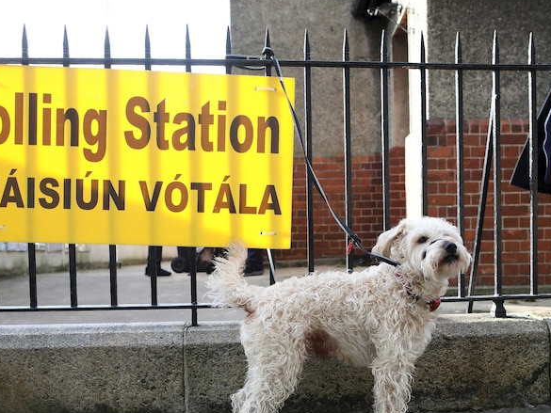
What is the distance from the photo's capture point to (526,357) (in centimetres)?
298

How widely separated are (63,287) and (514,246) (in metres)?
5.78

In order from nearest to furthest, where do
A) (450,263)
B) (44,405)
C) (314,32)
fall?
(450,263) → (44,405) → (314,32)

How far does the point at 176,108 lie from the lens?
2.98 metres

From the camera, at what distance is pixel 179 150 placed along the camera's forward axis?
117 inches

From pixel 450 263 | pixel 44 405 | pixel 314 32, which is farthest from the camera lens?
pixel 314 32

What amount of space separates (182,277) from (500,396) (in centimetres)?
577

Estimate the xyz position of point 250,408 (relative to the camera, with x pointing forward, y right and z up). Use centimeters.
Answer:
(241, -12, -94)

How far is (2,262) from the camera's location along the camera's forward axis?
8651mm

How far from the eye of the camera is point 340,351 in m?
2.56

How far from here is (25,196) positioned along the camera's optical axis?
115 inches

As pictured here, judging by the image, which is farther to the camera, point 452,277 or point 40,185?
point 40,185

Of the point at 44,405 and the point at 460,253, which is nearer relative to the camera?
the point at 460,253

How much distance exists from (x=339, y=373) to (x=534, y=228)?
1514 mm

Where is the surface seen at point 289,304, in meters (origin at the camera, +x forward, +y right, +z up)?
(2.44, 0.07, -0.46)

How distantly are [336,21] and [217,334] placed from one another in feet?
22.4

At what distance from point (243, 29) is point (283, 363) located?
7.21m

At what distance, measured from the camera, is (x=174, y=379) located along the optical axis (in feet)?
9.33

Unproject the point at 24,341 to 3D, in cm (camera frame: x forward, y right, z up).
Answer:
(282, -134, -73)

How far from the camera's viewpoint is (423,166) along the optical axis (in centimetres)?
319

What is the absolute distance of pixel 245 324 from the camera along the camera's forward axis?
2513 mm

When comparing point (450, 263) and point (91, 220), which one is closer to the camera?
point (450, 263)

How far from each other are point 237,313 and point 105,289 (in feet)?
10.9
